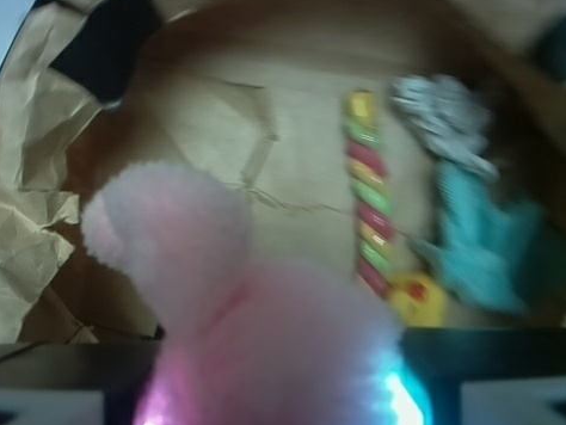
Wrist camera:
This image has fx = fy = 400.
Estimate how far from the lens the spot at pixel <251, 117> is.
20.9 cm
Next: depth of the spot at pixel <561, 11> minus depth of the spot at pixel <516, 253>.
-7.8 cm
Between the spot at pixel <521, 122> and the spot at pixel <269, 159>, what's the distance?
12.8 cm
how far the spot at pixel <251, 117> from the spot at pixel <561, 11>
13.9 cm
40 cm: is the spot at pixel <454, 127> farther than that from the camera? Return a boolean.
false
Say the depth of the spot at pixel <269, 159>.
21.1 cm
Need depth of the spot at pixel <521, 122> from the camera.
19.6 cm
